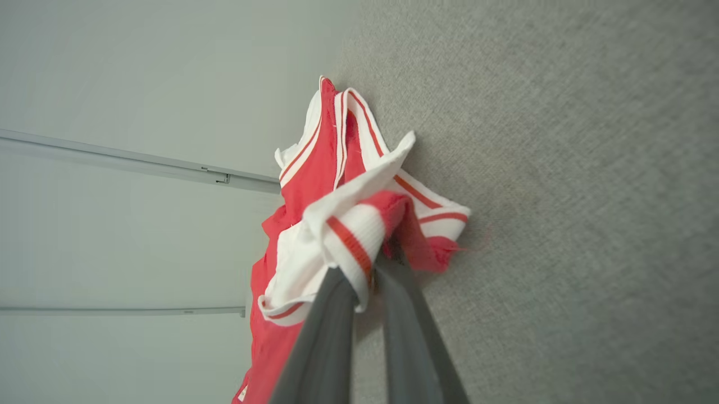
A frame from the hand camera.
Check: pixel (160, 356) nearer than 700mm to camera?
no
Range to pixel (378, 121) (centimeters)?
About 18.6cm from the camera.
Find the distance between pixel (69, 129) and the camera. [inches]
Approximately 22.6in.
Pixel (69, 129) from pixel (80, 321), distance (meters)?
Straight line: 0.945m.
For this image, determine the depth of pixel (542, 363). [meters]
0.095m or so.
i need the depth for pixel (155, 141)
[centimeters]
Around 65.2cm.
